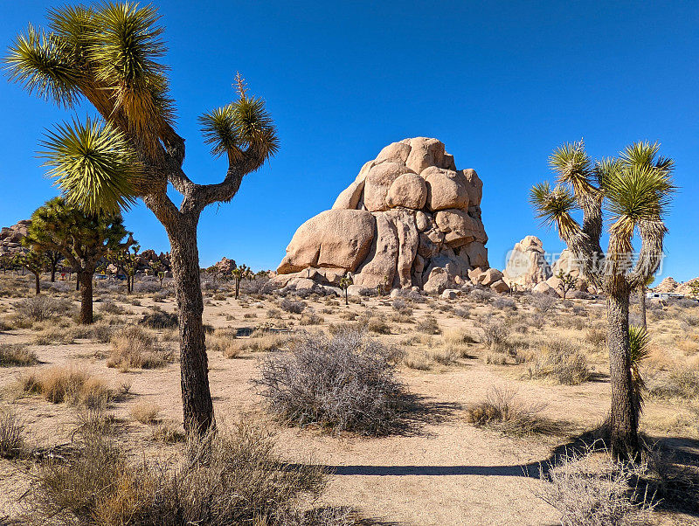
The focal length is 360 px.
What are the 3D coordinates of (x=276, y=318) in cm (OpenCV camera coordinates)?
(-378, 288, 1872)

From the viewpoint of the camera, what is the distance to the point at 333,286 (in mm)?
38156

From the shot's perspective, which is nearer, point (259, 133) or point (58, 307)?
point (259, 133)

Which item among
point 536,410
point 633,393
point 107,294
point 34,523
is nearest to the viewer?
point 34,523

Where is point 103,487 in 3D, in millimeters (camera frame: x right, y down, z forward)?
(-1762, 1612, 2588)

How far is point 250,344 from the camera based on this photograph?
11.9 meters

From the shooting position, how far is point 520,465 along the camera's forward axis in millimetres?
4758

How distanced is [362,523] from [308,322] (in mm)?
13923

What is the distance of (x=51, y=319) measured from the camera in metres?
14.4

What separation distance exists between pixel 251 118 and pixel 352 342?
14.0ft

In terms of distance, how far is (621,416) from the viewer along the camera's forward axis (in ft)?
15.5

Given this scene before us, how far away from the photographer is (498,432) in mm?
5699

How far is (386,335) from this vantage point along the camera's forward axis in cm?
1477

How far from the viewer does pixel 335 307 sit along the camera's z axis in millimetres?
25141

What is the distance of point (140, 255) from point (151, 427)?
265ft

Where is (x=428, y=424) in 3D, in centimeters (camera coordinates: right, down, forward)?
(134, 272, 610)

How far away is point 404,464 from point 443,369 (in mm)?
5102

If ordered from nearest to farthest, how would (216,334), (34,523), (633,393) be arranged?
(34,523) → (633,393) → (216,334)

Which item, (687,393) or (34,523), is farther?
(687,393)

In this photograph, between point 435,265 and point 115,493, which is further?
point 435,265

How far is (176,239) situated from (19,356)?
748cm

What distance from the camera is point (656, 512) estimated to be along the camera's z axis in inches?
147

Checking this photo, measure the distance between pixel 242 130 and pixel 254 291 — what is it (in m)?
31.0
